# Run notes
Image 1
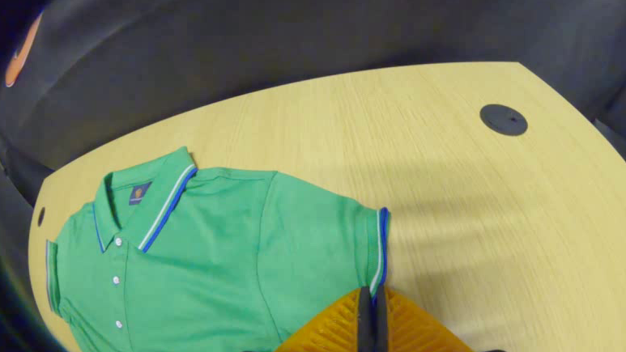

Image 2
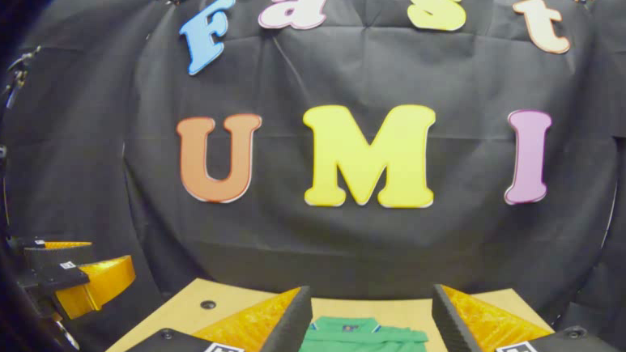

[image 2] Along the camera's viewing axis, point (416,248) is 0.659 m out.
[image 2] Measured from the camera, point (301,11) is 0.685 m away.
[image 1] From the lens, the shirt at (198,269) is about 0.170 m away.
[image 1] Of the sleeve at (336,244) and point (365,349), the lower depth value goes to point (365,349).
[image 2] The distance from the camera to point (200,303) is 0.661 m.
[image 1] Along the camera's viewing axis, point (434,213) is 0.163 m out.
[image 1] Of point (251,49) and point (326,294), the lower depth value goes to point (326,294).
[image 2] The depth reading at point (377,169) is 0.668 m.
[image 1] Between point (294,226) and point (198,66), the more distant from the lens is point (198,66).
